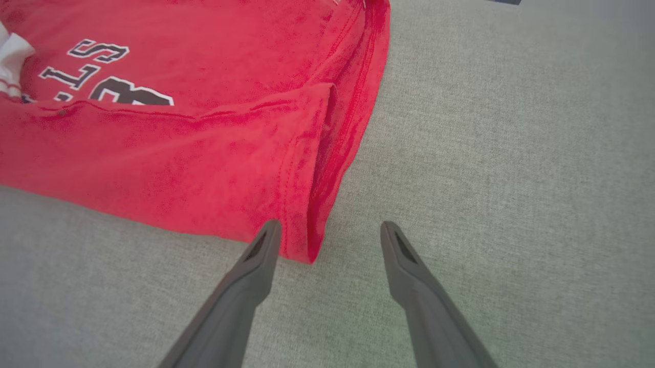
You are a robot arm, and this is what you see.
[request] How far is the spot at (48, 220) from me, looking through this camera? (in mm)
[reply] Its depth is about 171 mm.
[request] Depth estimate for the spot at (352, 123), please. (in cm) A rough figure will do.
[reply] About 17 cm.
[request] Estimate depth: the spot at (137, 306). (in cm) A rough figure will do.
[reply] It's roughly 15 cm from the lens.
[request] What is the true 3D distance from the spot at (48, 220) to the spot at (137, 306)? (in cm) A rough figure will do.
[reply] That's roughly 10 cm.
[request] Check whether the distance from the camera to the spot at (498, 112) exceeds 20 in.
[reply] No
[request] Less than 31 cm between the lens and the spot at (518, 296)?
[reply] Yes
